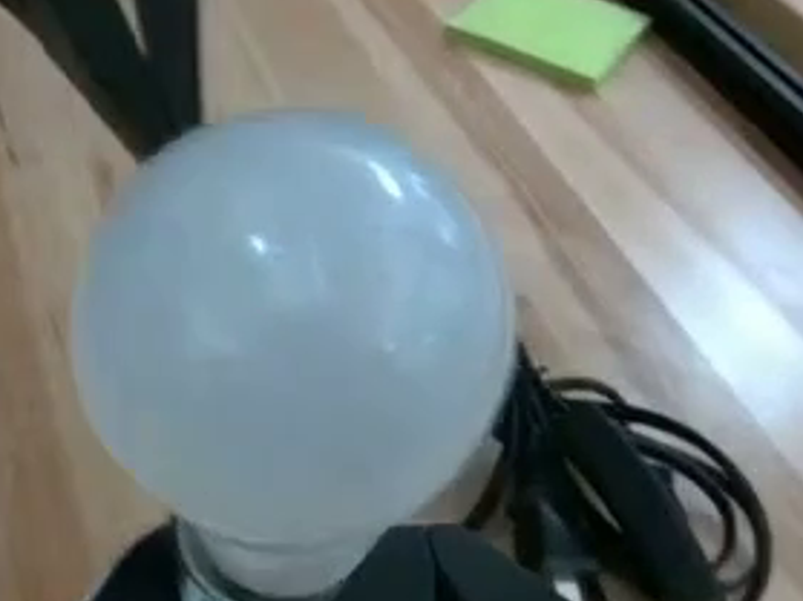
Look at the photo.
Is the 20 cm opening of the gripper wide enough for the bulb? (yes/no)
Yes
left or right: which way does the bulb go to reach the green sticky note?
Right
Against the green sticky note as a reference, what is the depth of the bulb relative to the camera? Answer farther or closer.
Closer
